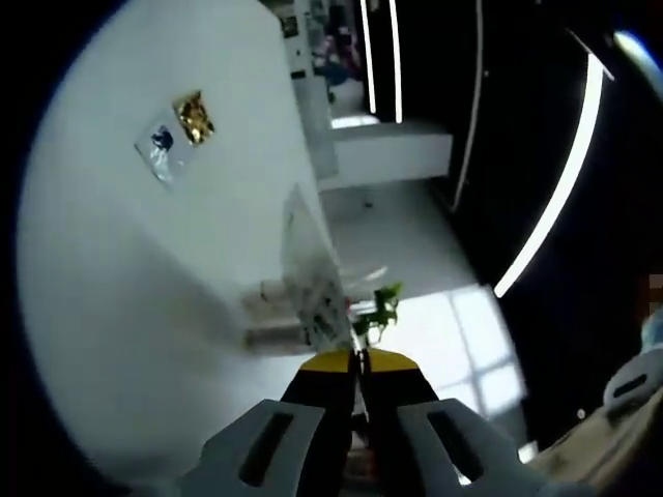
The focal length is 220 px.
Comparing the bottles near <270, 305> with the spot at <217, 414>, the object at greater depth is the bottles near <270, 305>.
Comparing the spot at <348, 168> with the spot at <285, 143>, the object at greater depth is the spot at <348, 168>.
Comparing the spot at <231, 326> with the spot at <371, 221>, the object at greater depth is the spot at <371, 221>.
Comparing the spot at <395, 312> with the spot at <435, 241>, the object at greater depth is the spot at <435, 241>.
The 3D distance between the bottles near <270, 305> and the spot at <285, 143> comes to 51.5cm.
